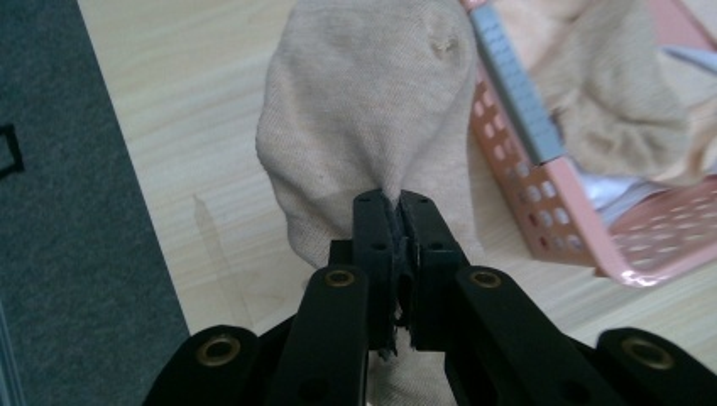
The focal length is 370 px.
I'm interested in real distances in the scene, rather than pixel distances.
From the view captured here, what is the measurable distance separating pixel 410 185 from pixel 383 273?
2.14 inches

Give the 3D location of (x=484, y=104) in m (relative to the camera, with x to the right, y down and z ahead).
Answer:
(0.074, -0.058, 0.216)

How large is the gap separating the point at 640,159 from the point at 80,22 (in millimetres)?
1175

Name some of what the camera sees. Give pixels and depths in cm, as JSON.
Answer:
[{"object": "beige sock", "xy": [372, 109], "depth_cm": 11.2}]

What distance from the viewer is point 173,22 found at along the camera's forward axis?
9.81 inches

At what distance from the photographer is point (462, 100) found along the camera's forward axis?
0.420 feet

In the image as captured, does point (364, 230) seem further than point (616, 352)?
Yes

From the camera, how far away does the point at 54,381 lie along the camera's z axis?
0.797m

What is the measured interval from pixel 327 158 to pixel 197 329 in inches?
6.40

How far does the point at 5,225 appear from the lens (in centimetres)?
83.5

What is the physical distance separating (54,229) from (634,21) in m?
1.078

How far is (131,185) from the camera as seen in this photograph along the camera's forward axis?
857mm

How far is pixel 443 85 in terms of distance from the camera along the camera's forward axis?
0.116m

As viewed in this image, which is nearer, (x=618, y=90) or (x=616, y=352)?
(x=616, y=352)

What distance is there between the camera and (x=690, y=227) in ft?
0.621

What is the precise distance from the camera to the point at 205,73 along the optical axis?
245 millimetres

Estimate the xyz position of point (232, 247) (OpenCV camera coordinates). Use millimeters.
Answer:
(-79, 28, 231)
